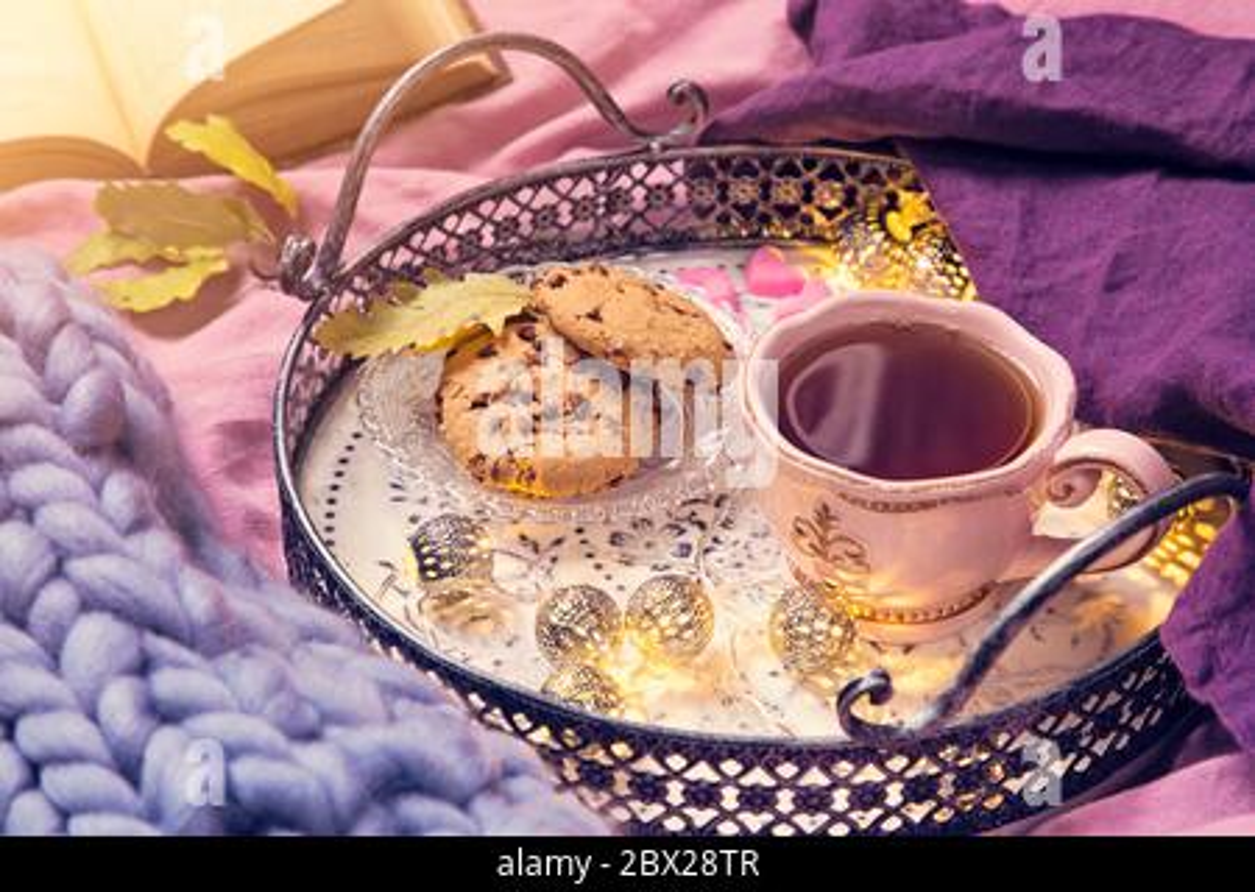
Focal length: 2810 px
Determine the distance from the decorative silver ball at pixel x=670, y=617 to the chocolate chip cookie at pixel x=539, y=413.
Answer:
about 9.1 centimetres
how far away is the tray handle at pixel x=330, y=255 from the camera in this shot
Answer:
about 92.7 centimetres
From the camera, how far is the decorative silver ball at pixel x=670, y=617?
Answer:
about 83.8 centimetres
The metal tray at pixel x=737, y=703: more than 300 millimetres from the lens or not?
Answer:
yes
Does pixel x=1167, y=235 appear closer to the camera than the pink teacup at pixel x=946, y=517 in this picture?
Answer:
no
